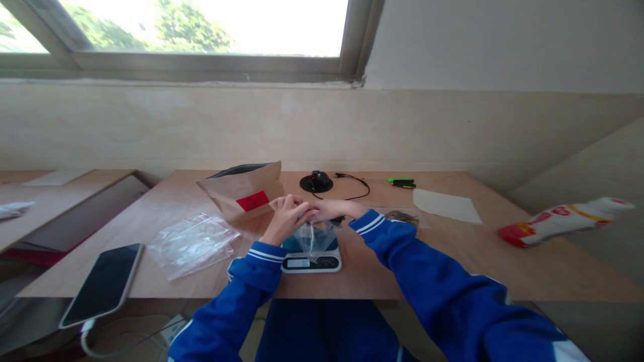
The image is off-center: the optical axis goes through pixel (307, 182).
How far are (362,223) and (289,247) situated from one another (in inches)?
7.41

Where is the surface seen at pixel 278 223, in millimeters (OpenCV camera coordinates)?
(-56, 106, 310)

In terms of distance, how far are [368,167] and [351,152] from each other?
0.129m

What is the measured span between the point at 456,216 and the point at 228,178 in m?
0.642

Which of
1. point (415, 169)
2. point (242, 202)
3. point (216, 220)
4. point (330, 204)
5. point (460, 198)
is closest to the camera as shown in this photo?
point (330, 204)

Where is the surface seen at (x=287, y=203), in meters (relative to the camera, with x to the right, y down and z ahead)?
(-0.039, 0.054, 0.307)

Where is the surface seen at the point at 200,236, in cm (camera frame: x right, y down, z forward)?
(-26.6, 18.2, 40.1)

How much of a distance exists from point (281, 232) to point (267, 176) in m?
0.162

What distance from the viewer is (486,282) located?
205 mm

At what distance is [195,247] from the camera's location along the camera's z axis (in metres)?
0.378

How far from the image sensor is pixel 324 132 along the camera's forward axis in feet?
1.847

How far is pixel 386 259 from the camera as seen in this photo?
0.257m

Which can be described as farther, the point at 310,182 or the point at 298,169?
the point at 298,169

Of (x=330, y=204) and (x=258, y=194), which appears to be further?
(x=258, y=194)

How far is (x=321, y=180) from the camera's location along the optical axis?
1.902ft

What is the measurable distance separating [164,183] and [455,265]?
32.65 inches

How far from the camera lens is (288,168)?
0.683 m

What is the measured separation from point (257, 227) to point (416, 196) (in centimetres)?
52.9

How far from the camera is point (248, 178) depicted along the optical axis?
1.076 ft

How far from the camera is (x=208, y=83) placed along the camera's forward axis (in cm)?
43.5

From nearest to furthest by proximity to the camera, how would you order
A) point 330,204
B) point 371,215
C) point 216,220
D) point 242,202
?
point 371,215 < point 330,204 < point 242,202 < point 216,220

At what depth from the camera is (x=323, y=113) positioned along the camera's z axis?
0.506 meters
